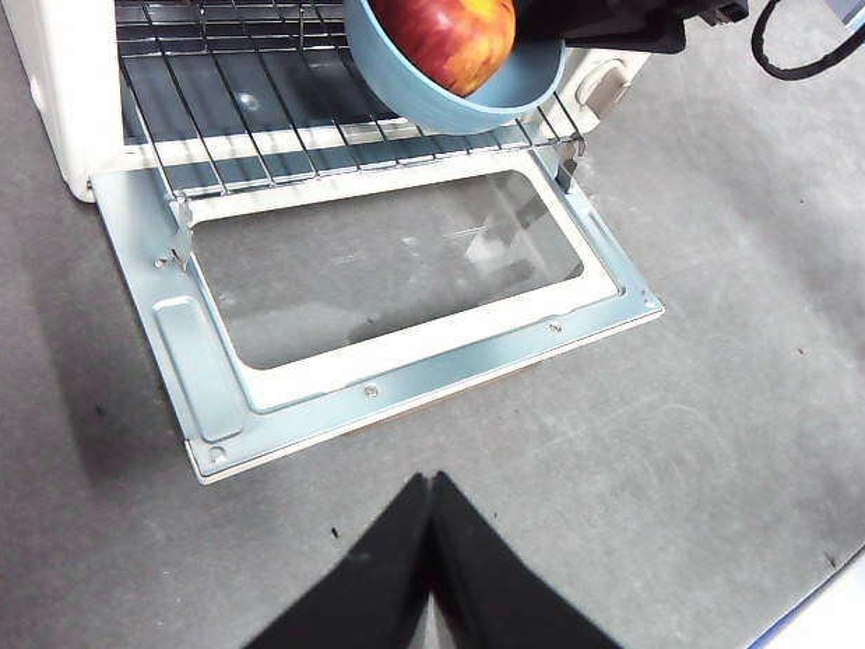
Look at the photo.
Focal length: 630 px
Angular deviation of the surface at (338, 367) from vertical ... 89 degrees
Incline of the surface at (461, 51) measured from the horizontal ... 67 degrees
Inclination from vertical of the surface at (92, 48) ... 4 degrees
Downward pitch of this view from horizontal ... 53 degrees
